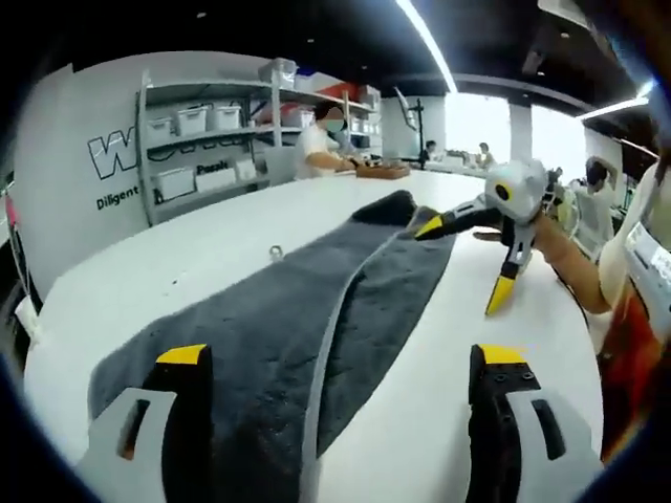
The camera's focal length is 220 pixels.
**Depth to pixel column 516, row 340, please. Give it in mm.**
roughly 163 mm

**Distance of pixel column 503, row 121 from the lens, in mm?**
roughly 3383 mm

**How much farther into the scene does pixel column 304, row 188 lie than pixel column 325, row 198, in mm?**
roughly 247 mm

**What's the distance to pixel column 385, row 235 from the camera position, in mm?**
roughly 419 mm

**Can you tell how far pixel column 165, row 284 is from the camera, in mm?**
roughly 287 mm

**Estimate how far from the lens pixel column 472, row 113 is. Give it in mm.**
roughly 3791 mm

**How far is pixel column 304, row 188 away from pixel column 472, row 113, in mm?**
roughly 5222 mm

